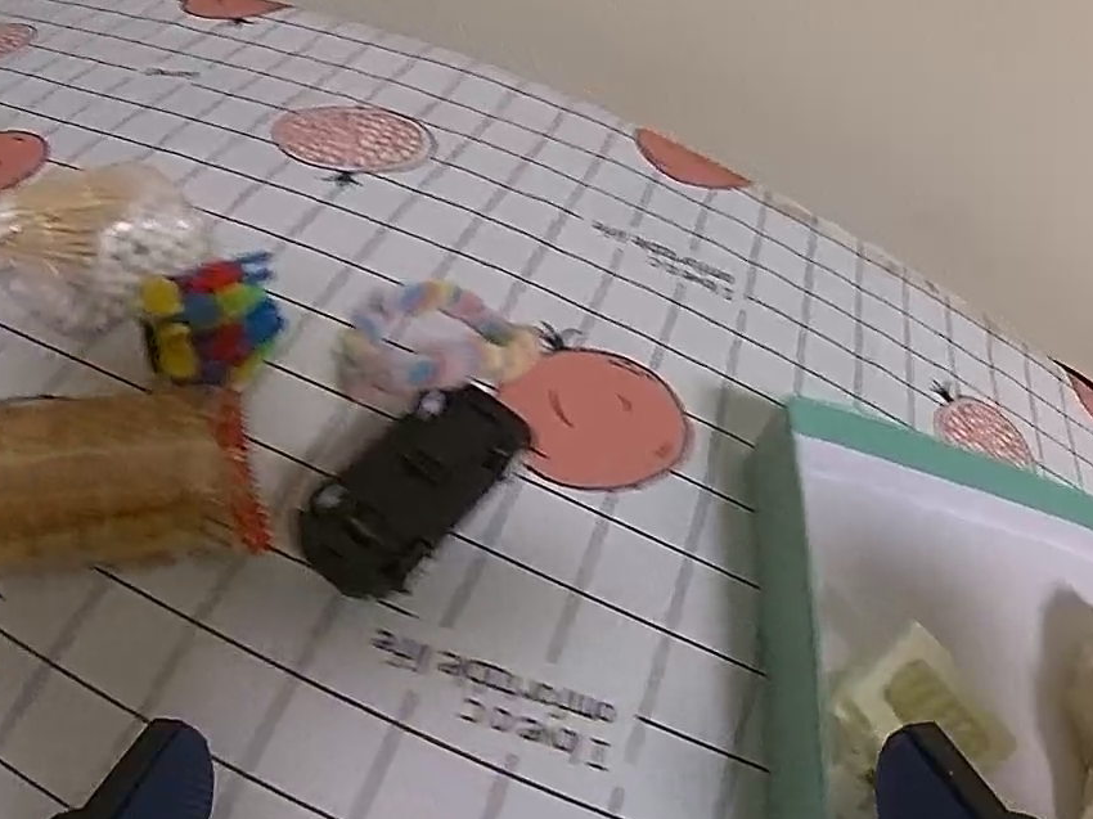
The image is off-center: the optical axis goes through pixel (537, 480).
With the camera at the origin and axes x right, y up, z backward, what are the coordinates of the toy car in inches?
(-1.6, -0.1, -7.7)
